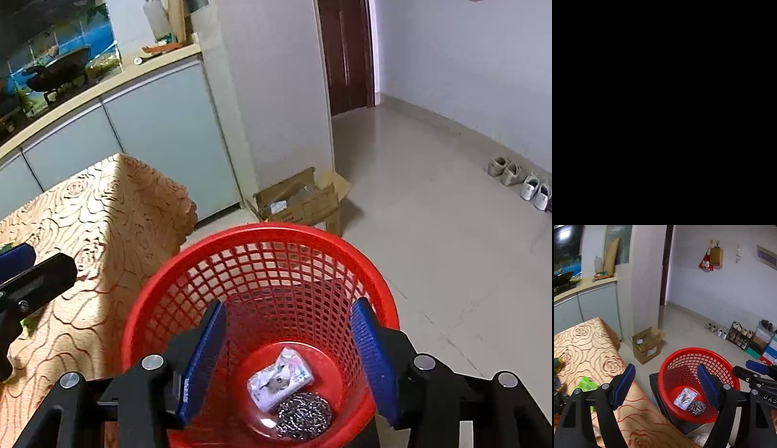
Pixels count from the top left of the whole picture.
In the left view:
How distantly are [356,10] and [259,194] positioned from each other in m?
1.62

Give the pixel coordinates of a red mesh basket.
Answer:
(158, 302)

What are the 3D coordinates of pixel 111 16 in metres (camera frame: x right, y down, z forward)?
(-0.825, -1.029, 1.021)

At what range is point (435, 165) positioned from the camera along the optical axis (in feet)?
4.62

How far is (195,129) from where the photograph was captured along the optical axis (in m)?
1.07

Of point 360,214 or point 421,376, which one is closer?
point 421,376

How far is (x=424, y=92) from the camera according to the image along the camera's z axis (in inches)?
67.42

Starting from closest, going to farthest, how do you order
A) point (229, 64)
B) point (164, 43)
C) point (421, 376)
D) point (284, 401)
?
1. point (421, 376)
2. point (284, 401)
3. point (229, 64)
4. point (164, 43)

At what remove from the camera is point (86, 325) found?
0.690 feet

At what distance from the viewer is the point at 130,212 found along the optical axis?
42.2 centimetres

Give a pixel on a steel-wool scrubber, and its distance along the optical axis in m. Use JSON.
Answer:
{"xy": [304, 414], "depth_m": 0.255}

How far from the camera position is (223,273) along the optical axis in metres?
0.28

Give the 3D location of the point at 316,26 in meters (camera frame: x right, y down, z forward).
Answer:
(0.117, -0.618, 0.766)

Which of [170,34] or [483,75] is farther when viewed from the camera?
[483,75]

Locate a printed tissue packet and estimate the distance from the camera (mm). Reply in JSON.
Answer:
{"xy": [280, 378], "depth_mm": 290}

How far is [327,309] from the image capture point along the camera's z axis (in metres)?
0.29

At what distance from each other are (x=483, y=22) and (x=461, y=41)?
0.689 ft

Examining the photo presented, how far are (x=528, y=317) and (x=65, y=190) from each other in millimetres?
1333

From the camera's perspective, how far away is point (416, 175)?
136.5 centimetres

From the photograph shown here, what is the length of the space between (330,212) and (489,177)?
0.99m
